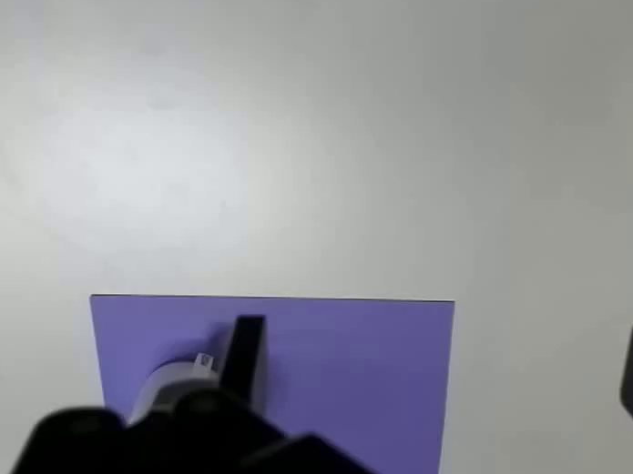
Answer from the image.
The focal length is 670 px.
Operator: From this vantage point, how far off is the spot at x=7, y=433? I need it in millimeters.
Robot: about 656 mm
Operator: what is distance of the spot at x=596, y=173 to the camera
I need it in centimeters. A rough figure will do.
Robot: about 55 cm
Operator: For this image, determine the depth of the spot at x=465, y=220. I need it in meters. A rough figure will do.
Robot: about 0.56 m
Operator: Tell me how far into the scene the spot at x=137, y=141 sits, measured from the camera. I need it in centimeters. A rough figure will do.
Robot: about 54 cm
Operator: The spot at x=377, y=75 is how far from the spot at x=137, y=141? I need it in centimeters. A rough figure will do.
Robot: about 20 cm
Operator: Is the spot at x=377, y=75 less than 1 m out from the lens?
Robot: yes
